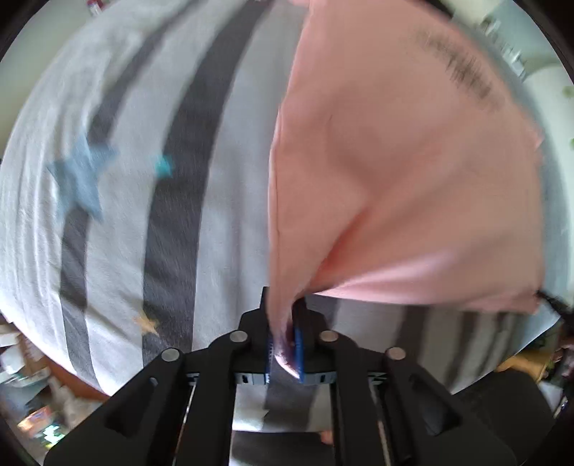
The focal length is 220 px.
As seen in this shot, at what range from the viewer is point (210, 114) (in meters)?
0.130

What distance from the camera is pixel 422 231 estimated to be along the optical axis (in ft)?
0.419

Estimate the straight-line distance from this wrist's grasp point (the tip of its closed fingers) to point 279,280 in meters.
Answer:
0.030

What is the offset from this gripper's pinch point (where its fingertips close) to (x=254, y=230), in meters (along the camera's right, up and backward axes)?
(-0.015, 0.038, -0.001)

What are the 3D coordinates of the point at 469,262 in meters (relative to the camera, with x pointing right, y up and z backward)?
(0.156, -0.022, -0.132)

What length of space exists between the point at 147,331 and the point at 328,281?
12.5 cm

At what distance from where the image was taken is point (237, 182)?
13.1cm

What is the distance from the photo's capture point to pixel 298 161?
130mm

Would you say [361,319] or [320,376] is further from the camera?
[361,319]

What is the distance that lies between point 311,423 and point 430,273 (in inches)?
5.77

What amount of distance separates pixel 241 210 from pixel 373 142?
0.104 m

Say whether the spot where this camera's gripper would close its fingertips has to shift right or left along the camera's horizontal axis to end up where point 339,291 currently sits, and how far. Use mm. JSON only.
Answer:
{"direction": "right", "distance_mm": 35}

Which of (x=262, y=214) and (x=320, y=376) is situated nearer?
(x=320, y=376)

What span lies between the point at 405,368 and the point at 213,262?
0.369ft

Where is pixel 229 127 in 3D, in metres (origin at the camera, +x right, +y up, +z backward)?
(-0.033, 0.071, -0.131)

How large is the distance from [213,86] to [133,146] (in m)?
0.073

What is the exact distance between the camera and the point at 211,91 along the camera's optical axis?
0.430ft

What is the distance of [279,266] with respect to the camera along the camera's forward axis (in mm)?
107

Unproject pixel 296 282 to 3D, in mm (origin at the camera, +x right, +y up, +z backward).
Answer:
(8, -23, -105)

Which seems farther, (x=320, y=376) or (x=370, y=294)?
(x=370, y=294)

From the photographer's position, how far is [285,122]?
13.2 centimetres

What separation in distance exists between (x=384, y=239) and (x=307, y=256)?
0.053 metres

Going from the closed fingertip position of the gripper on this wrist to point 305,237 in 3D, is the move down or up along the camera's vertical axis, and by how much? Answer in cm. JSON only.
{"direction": "up", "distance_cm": 3.4}

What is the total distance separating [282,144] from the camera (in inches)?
5.14

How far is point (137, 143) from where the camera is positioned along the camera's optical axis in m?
0.125
